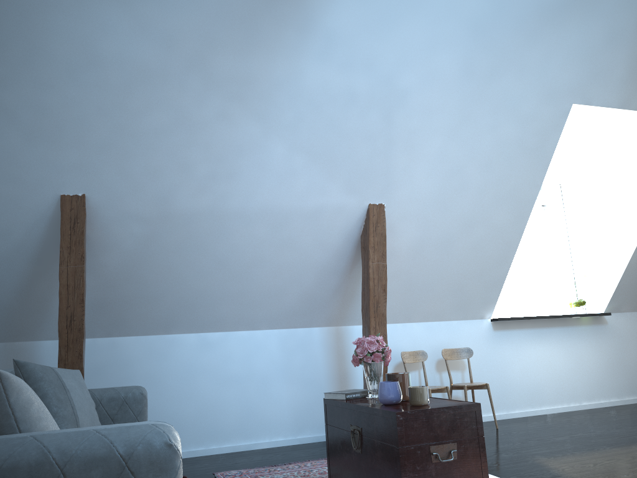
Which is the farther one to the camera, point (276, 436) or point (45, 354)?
point (276, 436)

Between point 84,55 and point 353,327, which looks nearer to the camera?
point 84,55

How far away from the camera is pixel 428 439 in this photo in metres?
2.36

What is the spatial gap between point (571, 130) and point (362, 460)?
3800 mm

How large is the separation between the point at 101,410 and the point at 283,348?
1.78m

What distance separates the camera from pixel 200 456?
4302 mm

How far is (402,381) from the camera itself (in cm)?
274

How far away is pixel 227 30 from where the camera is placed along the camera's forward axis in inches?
135

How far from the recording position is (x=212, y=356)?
14.8 ft

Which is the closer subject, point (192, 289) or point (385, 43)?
point (385, 43)

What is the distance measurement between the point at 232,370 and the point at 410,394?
7.57 feet

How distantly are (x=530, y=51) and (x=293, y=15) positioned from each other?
1851mm

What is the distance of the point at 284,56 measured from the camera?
362cm

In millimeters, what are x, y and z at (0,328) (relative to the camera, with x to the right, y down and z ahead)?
(-2294, 648, 3977)

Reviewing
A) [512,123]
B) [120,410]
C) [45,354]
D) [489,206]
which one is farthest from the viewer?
[489,206]

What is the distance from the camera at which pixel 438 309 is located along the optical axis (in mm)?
5173

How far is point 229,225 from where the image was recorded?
411 centimetres

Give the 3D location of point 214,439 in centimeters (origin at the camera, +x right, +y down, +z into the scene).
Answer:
(-83, 159, 438)

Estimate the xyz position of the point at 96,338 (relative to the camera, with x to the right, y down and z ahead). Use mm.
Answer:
(-1713, 769, 4249)

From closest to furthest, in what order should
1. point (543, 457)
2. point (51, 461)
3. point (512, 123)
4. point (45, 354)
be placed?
point (51, 461)
point (543, 457)
point (45, 354)
point (512, 123)

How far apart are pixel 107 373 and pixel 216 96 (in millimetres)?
2257

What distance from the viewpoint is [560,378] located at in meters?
5.58

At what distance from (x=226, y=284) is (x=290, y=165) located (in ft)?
3.60
